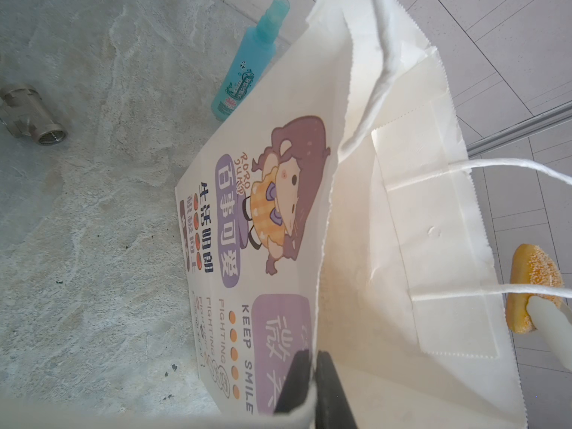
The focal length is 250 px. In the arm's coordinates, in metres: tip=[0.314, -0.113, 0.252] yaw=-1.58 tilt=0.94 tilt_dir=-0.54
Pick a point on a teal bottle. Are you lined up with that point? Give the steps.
Teal bottle: pixel (257, 50)
Going straight down, the gripper lands at: (182, 322)
Error right in the picture ≈ 0.013 m
Error up in the picture ≈ 0.252 m
Picture right, in the arm's axes = (cos(yaw), sin(yaw)) = (cos(-1.58), sin(-1.58)) = (-0.009, -1.000)
Picture up, in the arm's axes = (-sin(yaw), cos(yaw)) = (1.000, -0.009)
Move = error right · picture right + error up · picture up = 0.013 · (-0.009, -1.000) + 0.252 · (1.000, -0.009) = (0.252, -0.015) m
Target = tip + move = (0.314, -0.113) + (0.252, -0.015) = (0.566, -0.128) m
Distance to move = √(0.252² + (-0.015)²) = 0.252 m
Lined up (within 0.02 m)? 0.252 ≥ 0.02, so no
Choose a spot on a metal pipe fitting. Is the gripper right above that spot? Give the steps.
Metal pipe fitting: pixel (27, 119)
Going straight down, the gripper lands at: (182, 322)
Error right in the picture ≈ -0.157 m
Error up in the picture ≈ 0.171 m
Picture right, in the arm's axes = (cos(yaw), sin(yaw)) = (cos(-1.58), sin(-1.58)) = (-0.009, -1.000)
Picture up, in the arm's axes = (-sin(yaw), cos(yaw)) = (1.000, -0.009)
Move = error right · picture right + error up · picture up = -0.157 · (-0.009, -1.000) + 0.171 · (1.000, -0.009) = (0.172, 0.155) m
Target = tip + move = (0.314, -0.113) + (0.172, 0.155) = (0.486, 0.042) m
Distance to move = √(0.172² + 0.155²) = 0.232 m
Lined up (within 0.02 m)? 0.232 ≥ 0.02, so no
